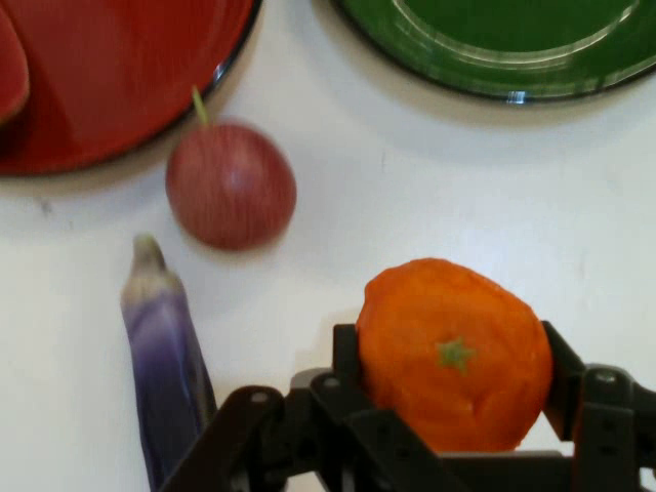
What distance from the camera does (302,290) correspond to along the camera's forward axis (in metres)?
0.32

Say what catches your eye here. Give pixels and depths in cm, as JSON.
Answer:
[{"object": "apple", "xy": [232, 183], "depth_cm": 28.4}, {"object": "eggplant", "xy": [165, 358], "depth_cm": 28.5}]

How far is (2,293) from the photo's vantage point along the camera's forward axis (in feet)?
1.10

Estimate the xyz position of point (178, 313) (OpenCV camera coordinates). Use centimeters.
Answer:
(-7.1, 3.2, 29.4)

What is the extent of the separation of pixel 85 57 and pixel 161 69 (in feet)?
0.14

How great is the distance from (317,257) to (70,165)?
0.13 meters

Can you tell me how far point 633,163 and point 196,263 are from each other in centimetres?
23.3

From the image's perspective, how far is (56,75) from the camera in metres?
0.35

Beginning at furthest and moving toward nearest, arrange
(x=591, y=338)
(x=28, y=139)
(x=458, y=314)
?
(x=28, y=139) → (x=591, y=338) → (x=458, y=314)

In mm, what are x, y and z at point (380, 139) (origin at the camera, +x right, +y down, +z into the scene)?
(28, -57, 333)

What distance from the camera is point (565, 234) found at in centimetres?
31.9

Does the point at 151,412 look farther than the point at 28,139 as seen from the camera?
No

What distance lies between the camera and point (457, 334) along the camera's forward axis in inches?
5.99

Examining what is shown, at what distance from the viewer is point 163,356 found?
0.28 meters

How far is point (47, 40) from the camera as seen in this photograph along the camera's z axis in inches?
13.85

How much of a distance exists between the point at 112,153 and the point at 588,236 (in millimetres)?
243

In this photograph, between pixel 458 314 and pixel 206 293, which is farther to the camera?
pixel 206 293

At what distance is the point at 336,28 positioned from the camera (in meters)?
0.34
